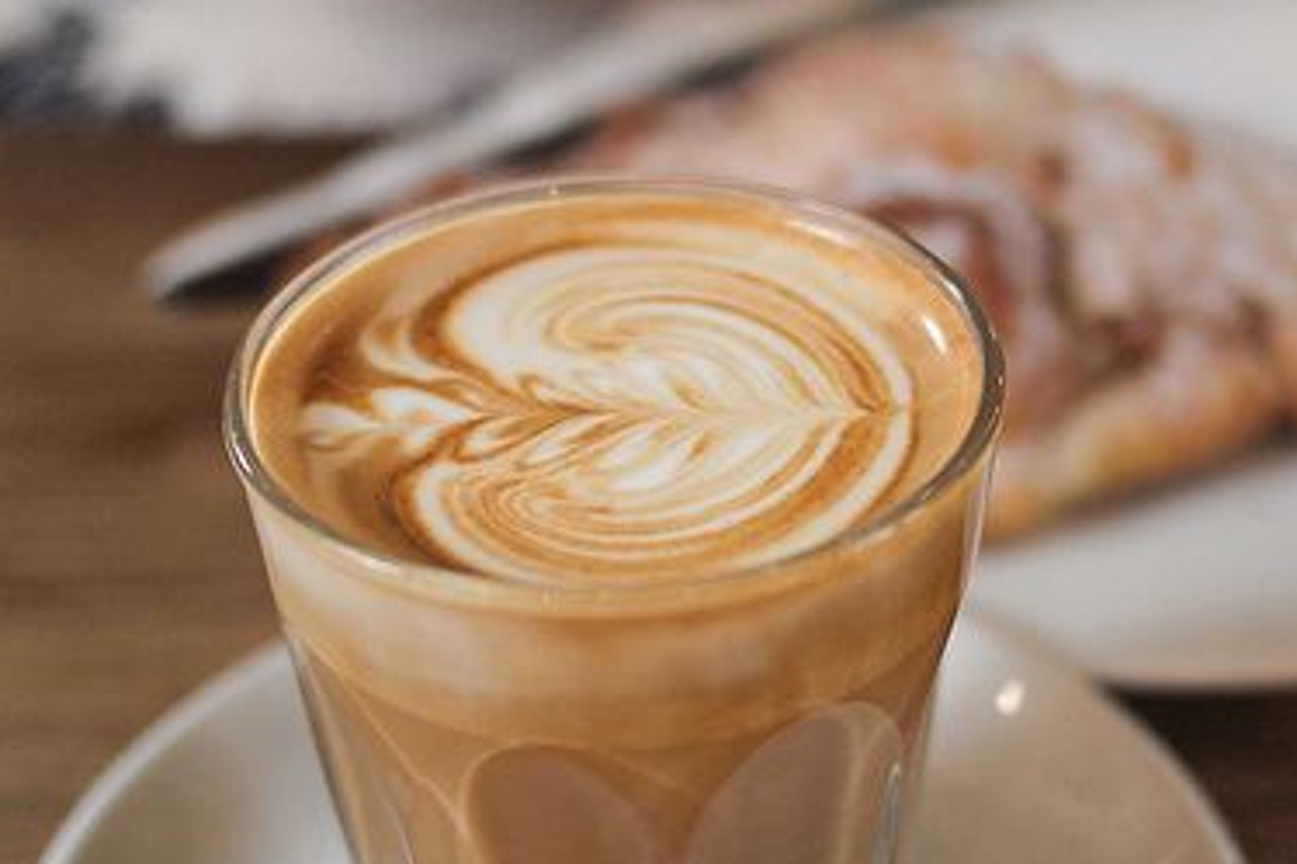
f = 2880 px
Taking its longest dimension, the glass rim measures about 3.1 inches.
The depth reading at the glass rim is 10.9 inches.
